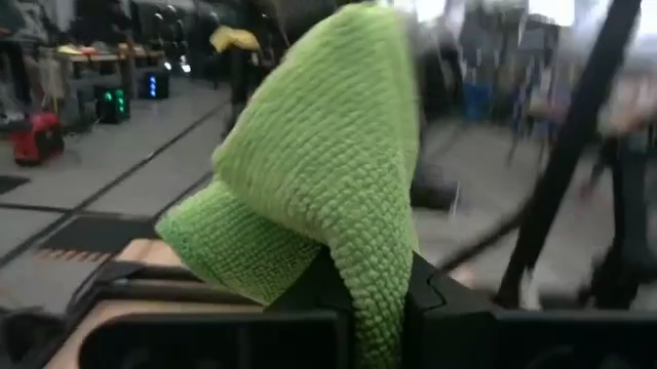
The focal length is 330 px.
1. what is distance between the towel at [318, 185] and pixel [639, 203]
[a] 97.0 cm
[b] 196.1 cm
a
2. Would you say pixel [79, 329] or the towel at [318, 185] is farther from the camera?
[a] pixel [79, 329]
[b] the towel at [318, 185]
a
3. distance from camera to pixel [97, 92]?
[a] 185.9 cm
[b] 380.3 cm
b
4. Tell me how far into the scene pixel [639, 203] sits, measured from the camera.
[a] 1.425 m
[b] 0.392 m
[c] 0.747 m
c
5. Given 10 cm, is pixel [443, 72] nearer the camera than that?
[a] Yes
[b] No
b
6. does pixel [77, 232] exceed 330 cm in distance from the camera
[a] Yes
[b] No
b
